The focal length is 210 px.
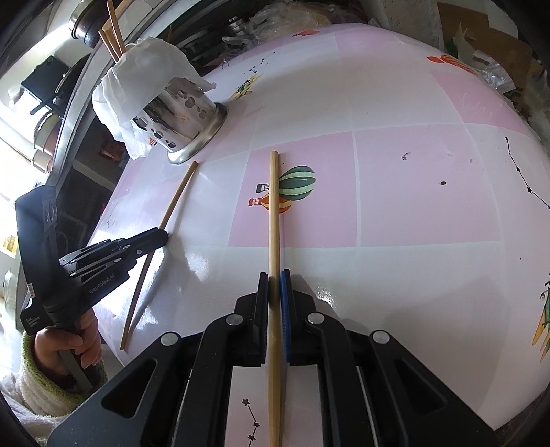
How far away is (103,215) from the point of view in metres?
0.391

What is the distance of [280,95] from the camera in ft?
0.710

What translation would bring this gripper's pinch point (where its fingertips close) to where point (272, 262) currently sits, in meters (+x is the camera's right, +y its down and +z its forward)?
(-0.002, -0.014, 0.003)

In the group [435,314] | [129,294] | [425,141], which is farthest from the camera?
[129,294]

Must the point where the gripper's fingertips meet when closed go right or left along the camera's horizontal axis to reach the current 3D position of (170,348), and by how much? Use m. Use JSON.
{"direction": "left", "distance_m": 0.038}

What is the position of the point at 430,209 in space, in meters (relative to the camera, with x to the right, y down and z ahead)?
(0.094, -0.010, 0.100)

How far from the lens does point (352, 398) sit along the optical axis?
0.137ft

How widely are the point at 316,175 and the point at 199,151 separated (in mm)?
174

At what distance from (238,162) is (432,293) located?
192 millimetres

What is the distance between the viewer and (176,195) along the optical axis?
224mm

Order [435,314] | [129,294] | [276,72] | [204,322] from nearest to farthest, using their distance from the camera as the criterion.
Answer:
[435,314], [204,322], [129,294], [276,72]

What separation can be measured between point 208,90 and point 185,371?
0.973ft

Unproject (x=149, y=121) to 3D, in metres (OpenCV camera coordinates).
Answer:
(-0.151, -0.129, 0.203)

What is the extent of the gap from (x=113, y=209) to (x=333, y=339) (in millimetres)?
483

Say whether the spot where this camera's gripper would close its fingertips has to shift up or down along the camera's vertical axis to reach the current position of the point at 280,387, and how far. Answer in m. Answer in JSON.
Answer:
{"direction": "down", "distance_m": 0.057}

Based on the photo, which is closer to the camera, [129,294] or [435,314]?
[435,314]

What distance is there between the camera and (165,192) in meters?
0.255

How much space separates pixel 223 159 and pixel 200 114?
0.084m

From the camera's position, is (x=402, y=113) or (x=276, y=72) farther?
(x=276, y=72)

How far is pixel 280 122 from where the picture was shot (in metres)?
0.194

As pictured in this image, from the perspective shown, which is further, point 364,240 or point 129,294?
point 129,294

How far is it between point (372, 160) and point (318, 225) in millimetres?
61

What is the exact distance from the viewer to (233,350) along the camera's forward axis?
0.230ft

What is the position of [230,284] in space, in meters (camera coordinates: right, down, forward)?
(-0.031, 0.041, 0.148)

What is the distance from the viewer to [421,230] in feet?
0.327

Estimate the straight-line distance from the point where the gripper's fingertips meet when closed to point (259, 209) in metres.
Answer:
0.061

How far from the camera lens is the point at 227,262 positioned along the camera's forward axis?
157 mm
